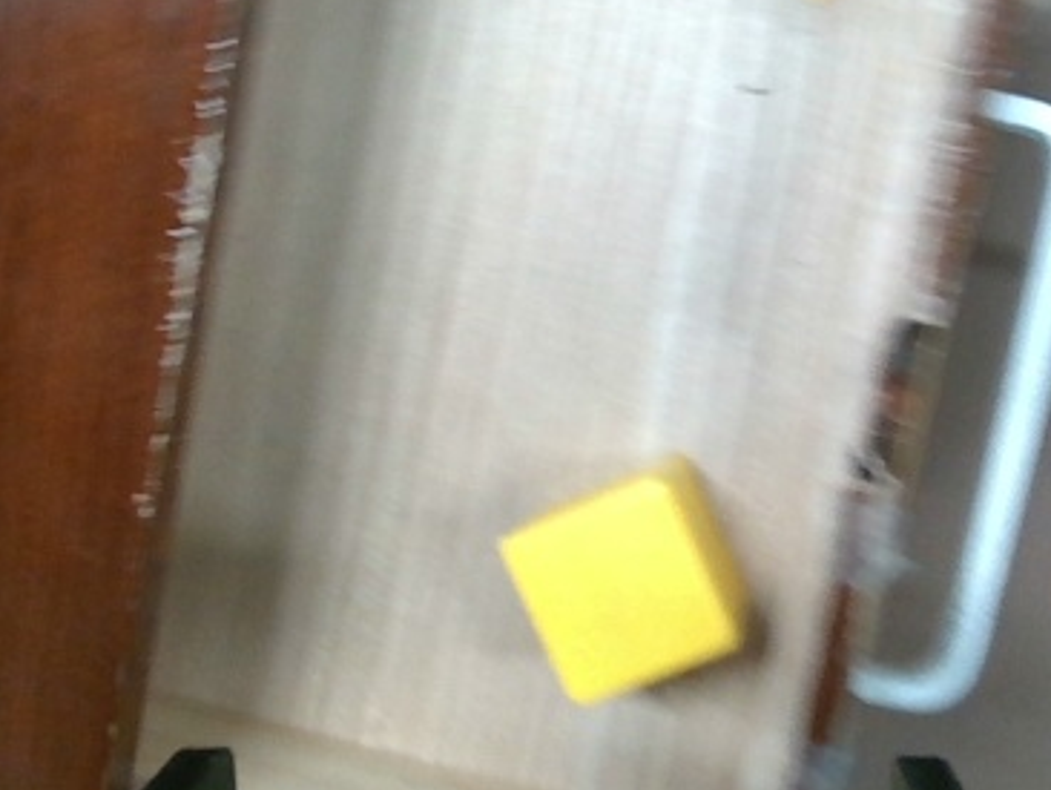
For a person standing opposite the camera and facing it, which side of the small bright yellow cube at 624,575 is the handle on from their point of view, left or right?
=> Left
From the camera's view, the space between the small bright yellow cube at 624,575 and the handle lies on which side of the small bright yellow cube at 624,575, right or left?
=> Right
